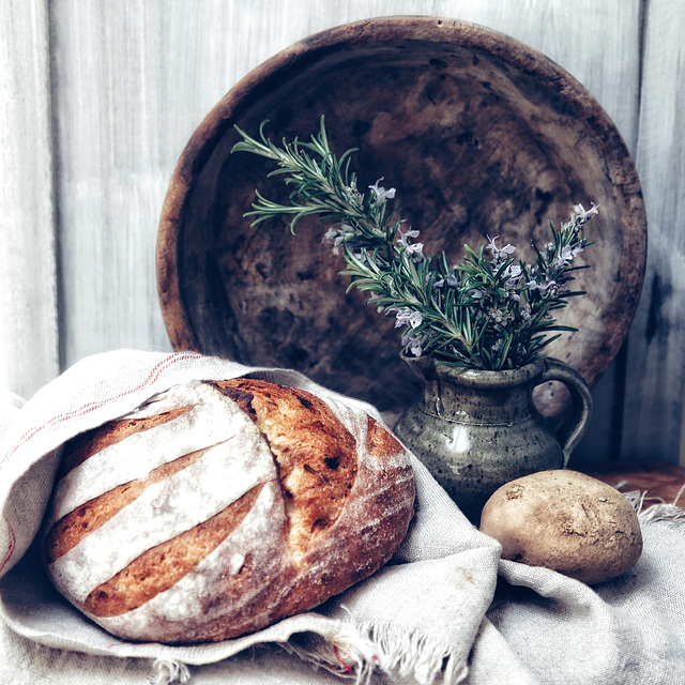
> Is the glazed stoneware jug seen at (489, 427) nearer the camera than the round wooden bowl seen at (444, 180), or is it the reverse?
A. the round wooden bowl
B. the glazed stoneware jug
B
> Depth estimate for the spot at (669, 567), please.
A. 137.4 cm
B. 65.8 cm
B
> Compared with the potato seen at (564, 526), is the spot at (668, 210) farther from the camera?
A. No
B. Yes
B
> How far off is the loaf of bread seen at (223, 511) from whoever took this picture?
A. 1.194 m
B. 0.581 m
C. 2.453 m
B
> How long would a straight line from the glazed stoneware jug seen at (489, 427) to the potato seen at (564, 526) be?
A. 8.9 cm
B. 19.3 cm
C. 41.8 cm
A
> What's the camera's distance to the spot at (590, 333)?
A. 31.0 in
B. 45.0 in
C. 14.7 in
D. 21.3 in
A
